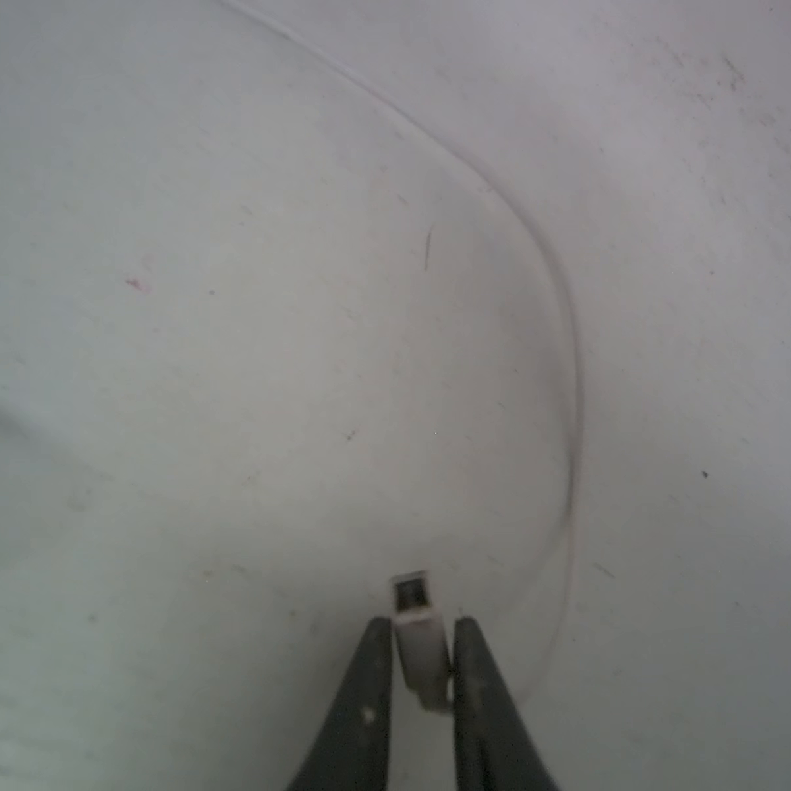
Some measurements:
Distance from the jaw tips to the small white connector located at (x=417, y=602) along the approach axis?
Looks like 0.7 centimetres.
